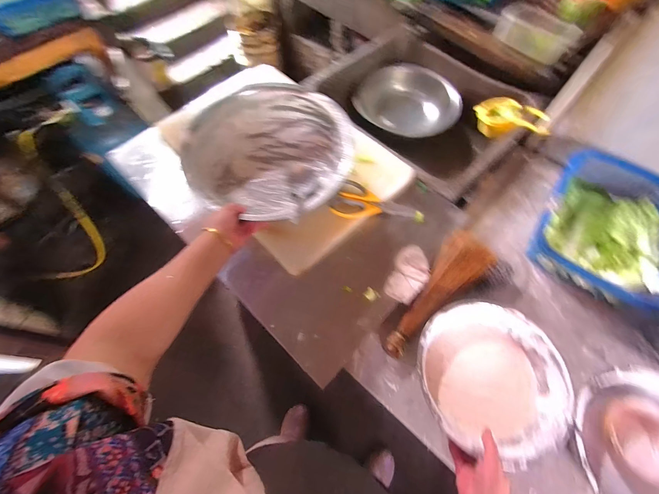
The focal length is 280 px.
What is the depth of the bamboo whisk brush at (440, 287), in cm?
58.8
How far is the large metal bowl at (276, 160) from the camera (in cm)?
60.9
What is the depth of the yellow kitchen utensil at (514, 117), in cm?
82.9
